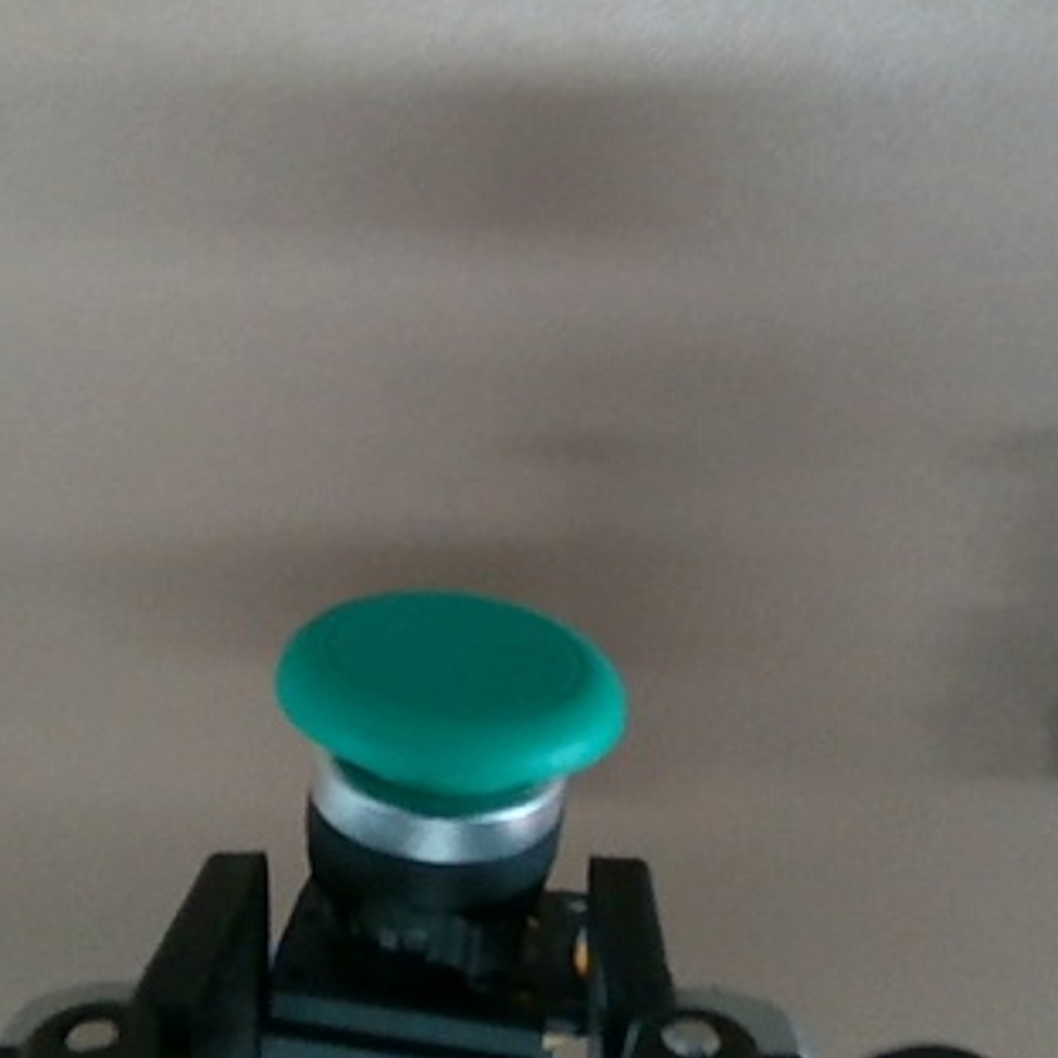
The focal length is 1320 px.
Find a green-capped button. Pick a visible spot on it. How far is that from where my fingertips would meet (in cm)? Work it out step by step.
Where the fingertips would meet: pixel (434, 937), depth: about 16.4 cm
Green-capped button: pixel (456, 693), depth: about 14.3 cm
Ahead = object depth - fingertip depth = 14.3 - 16.4 = -2.1 cm
Right of the fingertips: about 0.4 cm
Down from the fingertips: about -3.4 cm
Total distance = sqrt(ahead^2 + right^2 + down^2) = sqrt((-2.1)^2 + 0.4^2 + (-3.4)^2) = 4.0 cm
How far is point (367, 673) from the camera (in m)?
0.145
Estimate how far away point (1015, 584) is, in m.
0.273
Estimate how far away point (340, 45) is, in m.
0.249
